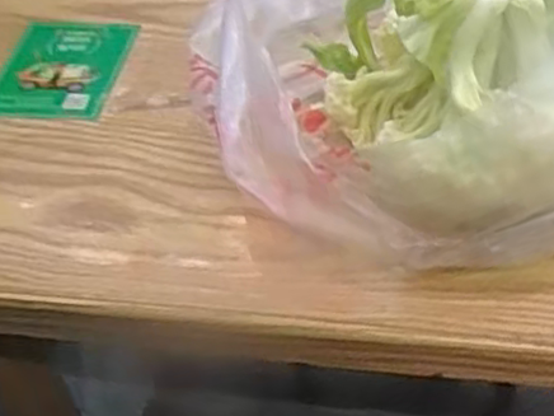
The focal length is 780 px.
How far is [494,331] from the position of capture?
37.4 centimetres

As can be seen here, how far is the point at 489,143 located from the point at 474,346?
10.2 centimetres

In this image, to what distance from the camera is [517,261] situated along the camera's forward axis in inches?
15.26

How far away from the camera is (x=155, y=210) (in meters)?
0.47

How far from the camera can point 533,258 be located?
386 millimetres

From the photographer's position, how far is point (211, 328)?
41.7cm

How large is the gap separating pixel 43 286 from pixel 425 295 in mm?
192

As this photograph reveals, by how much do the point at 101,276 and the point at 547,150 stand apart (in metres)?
0.23

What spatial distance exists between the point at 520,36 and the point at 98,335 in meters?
0.27

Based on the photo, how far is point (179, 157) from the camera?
49.2 cm

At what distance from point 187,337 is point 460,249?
0.484ft

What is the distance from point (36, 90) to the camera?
55.1cm

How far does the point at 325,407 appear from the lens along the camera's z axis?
1.14 meters

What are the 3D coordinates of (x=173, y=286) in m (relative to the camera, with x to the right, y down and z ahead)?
(-0.048, 0.041, 0.424)

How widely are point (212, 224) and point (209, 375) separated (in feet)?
2.44

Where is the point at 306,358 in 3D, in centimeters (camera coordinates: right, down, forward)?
(1.7, 7.8, 41.2)

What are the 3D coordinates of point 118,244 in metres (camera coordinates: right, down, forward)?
(-0.078, 0.021, 0.450)

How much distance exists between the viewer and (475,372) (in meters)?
0.39
